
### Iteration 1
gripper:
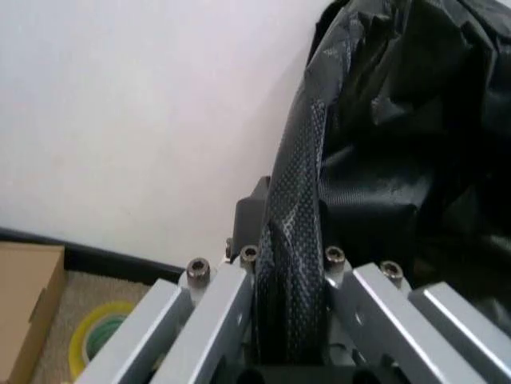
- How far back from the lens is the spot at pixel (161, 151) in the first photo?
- It's roughly 0.452 m from the lens.
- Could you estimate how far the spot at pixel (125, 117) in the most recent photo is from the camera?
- Approximately 0.427 m.

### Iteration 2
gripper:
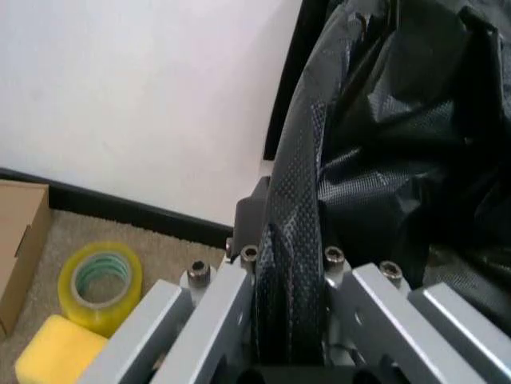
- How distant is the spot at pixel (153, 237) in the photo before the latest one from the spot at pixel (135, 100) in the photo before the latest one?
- Close to 0.209 m.
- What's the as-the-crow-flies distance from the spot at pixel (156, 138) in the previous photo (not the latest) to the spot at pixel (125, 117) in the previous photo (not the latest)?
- Close to 0.054 m.
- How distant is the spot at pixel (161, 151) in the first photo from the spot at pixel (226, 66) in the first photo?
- About 0.160 m, straight-line.
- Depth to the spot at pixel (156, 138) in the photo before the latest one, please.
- I'd estimate 0.443 m.
